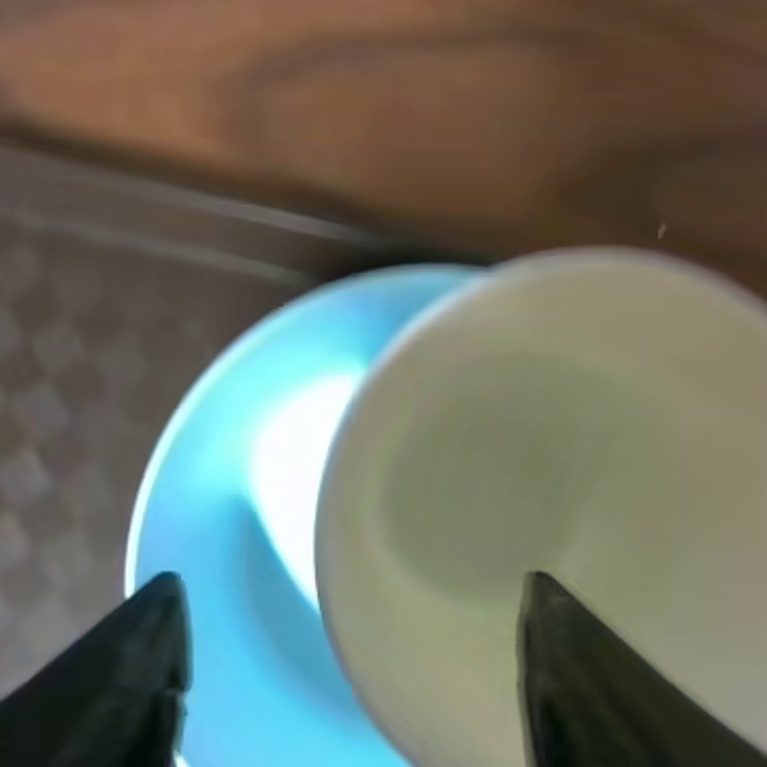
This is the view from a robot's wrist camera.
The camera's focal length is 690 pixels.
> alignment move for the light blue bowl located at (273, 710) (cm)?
1.6 to the left, then 5.8 down
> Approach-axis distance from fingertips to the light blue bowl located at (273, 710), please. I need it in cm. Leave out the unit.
3.6
